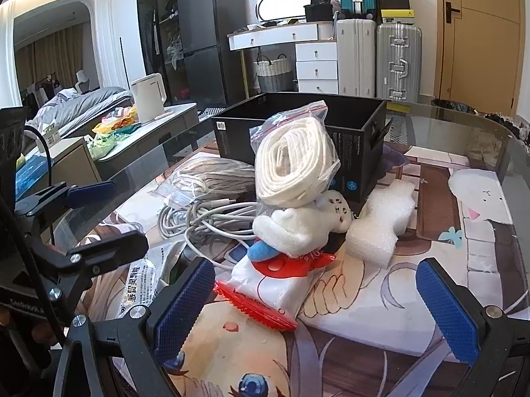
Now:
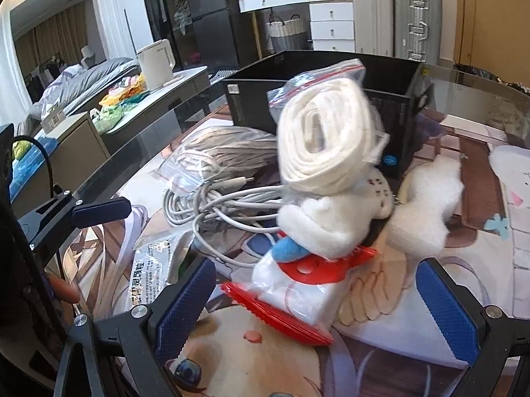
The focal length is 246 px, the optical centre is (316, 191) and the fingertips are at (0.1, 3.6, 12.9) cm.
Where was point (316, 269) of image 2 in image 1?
[283, 267]
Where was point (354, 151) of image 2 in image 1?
[311, 172]
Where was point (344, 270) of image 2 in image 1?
[306, 268]
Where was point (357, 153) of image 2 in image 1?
[313, 174]
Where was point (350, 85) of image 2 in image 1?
[313, 122]
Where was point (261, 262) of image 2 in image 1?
[239, 263]
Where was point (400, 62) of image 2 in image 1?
[365, 101]
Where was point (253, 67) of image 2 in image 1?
[239, 106]
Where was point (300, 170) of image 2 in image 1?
[270, 188]
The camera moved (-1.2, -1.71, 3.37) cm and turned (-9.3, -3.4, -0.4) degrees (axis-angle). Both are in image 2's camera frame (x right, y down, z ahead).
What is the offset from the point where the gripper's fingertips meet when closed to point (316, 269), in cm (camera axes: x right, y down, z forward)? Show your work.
Same point in image 1: (283, 267)
Lens distortion: small
Without the rotation = (283, 267) rotated by (9.3, 3.4, 0.4) degrees = (298, 224)
Parallax in y = 224 - 269 = -45 px
Pixels from centre = 224 - 191 = 33 px
Depth = (focal length * move down - pixels from centre * move ahead) / parallax = (246 * (-1.71) - 33 * 3.37) / (-45) = (-420.66 - 111.21) / (-45) = -531.87 / (-45) = 11.8 cm
Right of the camera ≈ 0.0 cm
Down from the camera ≈ 3.9 cm
From the fingertips = (right, down, depth) - fingertips = (0.0, 3.9, 11.8) - (0.1, 3.6, 12.9) = (-0.1, 0.3, -1.1) cm
Would the fingertips close on that exact spot? yes
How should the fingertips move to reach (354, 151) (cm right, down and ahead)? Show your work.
Same point in image 1: (311, 172)
Lens distortion: small
Without the rotation = (311, 172) rotated by (9.3, 3.4, 0.4) degrees = (326, 131)
Parallax in x = 326 - 354 = -28 px
Pixels from centre = 326 - 316 = 10 px
Depth = (focal length * move right - pixels from centre * move ahead) / parallax = (246 * (-1.2) - 10 * 3.37) / (-28) = (-295.2 - 33.7) / (-28) = -328.9 / (-28) = 11.7 cm
Right of the camera = (x - centre x) * depth / focal length = (354 - 316) * 11.7 / 246 = 1.8 cm
Down from the camera = (y - centre y) * depth / focal length = (151 - 191) * 11.7 / 246 = -1.9 cm
From the fingertips = (right, down, depth) - fingertips = (1.8, -1.9, 11.7) - (0.1, 3.6, 12.9) = (1.7, -5.5, -1.2) cm
Would the fingertips close on that exact spot? no
